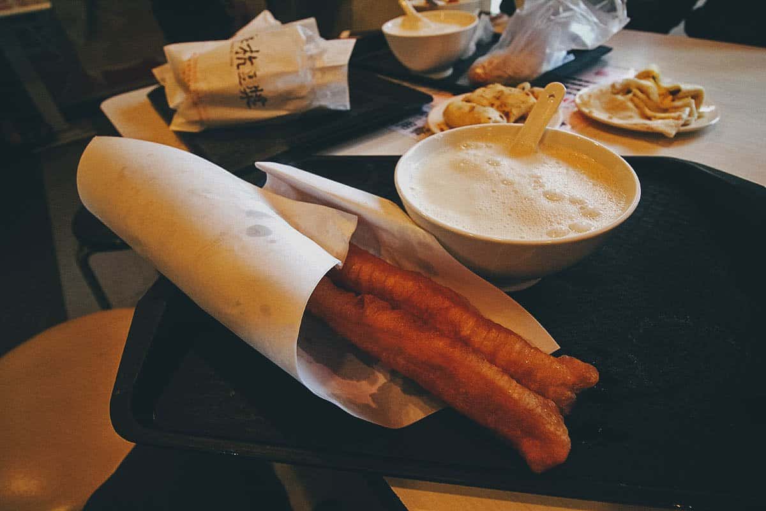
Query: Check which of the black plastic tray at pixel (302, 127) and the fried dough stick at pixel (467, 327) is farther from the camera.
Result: The black plastic tray
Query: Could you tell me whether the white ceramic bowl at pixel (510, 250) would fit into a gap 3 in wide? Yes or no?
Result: No
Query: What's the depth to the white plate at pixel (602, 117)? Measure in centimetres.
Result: 49.9 cm
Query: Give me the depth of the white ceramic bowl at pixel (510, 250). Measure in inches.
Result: 10.5 in
